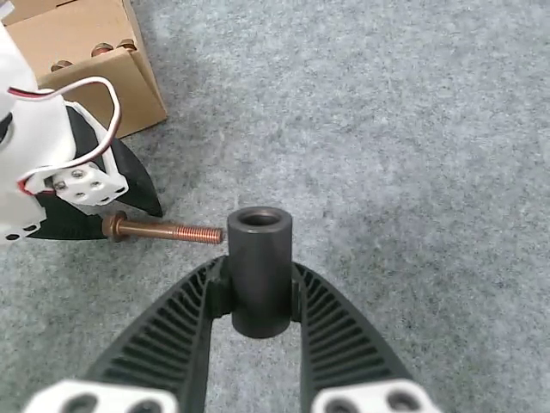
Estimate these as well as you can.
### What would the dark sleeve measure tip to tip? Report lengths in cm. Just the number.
4.3

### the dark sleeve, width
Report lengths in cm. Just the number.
2.0

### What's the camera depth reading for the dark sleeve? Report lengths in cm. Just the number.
11.6

